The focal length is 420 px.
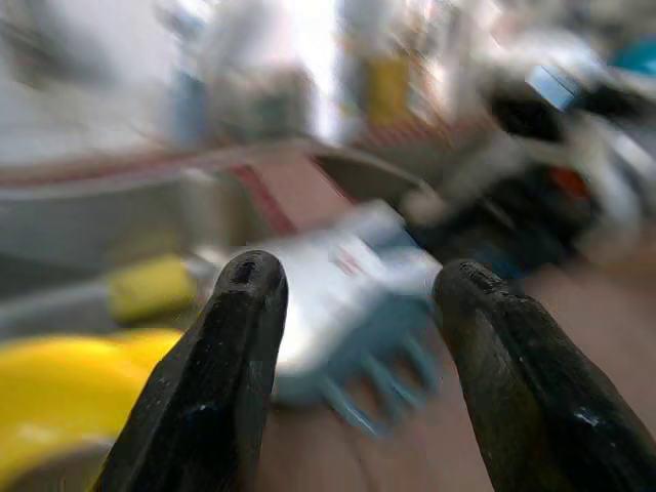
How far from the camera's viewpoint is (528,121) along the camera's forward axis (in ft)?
0.590

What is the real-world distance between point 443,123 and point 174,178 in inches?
15.73

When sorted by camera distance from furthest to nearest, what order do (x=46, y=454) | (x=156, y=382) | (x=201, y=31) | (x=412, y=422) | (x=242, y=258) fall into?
1. (x=201, y=31)
2. (x=412, y=422)
3. (x=46, y=454)
4. (x=242, y=258)
5. (x=156, y=382)

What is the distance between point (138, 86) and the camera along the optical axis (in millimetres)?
511

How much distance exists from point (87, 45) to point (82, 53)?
0.44 inches

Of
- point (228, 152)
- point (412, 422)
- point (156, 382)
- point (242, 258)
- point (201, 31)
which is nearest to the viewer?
point (156, 382)

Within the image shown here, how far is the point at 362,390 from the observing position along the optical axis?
0.722ft

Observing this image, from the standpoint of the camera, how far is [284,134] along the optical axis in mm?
503

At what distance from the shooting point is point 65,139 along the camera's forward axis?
0.508 metres

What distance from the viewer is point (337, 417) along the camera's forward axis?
208 millimetres

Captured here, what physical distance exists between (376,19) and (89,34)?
1.212 feet

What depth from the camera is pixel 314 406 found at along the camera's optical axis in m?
0.213

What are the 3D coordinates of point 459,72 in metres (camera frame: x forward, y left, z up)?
(0.611, -0.192, 0.257)

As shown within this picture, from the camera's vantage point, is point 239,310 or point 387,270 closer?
point 239,310

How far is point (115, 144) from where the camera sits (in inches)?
20.97

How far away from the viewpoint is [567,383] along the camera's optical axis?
61 millimetres

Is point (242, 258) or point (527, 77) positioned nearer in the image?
point (242, 258)

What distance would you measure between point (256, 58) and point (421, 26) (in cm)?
23.3

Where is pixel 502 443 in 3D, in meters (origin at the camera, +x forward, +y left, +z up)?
(0.071, -0.030, -0.035)

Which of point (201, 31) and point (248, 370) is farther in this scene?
point (201, 31)

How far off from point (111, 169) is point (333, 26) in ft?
1.017

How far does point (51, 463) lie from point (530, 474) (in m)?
0.177

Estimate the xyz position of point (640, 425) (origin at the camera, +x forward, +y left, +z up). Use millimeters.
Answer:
(57, -44, -26)
